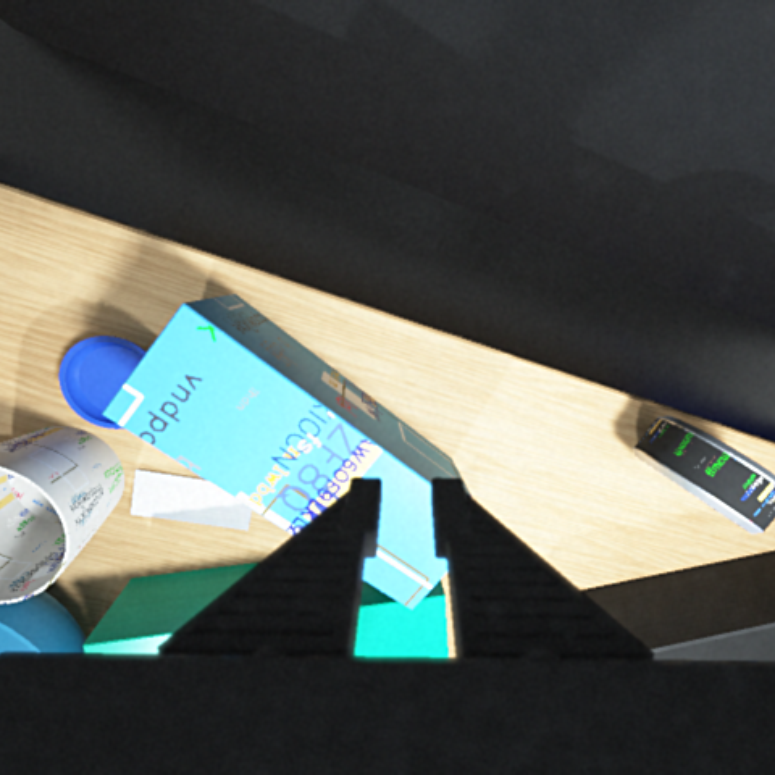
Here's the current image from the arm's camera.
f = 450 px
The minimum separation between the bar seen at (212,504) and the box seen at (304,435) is 3.6 cm.
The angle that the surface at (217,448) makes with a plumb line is 90 deg.
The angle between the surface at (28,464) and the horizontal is 87 deg.
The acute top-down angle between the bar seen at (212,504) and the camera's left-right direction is 13 deg.
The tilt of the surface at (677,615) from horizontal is 90 deg.
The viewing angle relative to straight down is 15 deg.
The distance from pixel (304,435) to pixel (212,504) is 13.8 cm.
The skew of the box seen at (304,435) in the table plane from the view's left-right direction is 39 deg.
